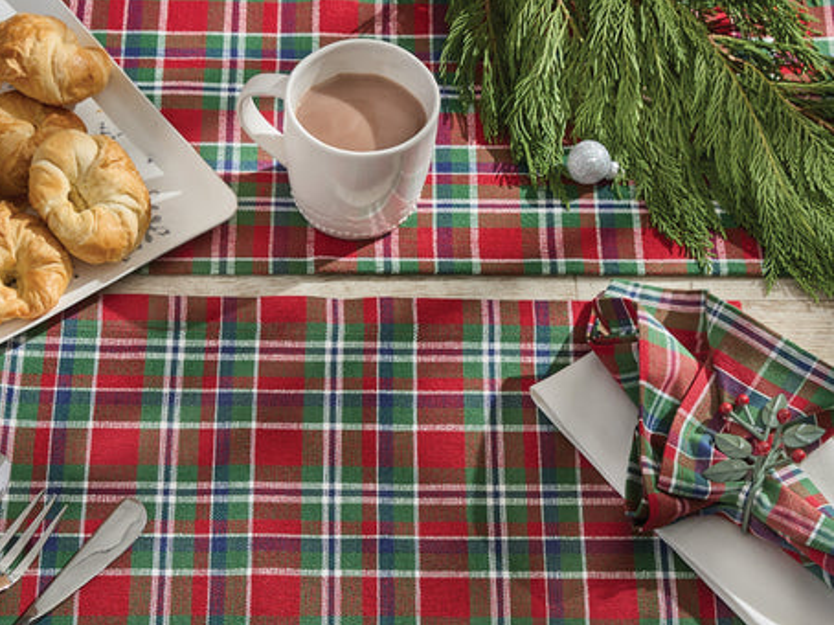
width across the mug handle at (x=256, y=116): 0.030 m.
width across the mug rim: 0.085 m.
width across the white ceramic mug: 0.094 m.
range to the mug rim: 0.864 m.
